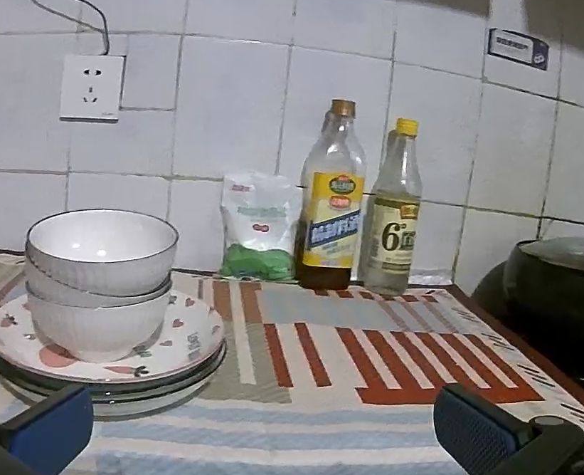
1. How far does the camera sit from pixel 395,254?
74.3cm
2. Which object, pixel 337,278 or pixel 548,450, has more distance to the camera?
Pixel 337,278
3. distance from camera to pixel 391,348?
56.6cm
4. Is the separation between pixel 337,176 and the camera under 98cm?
Yes
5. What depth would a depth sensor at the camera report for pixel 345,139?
72.6cm
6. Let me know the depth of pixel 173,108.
72.3cm
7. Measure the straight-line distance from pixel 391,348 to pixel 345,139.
30.3cm
